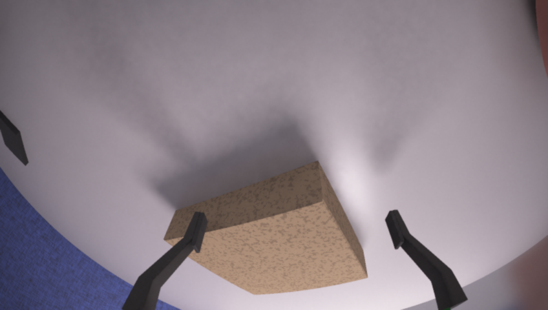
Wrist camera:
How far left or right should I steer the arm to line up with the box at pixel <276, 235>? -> left: 1.3 cm
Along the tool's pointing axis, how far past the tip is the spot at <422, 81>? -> 2.0 cm
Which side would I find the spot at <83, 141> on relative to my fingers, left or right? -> left
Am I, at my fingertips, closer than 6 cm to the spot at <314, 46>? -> nope
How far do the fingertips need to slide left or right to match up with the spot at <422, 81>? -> right: 6.0 cm
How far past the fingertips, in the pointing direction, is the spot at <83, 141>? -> 3.0 cm
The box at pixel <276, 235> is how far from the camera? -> 12.1 cm
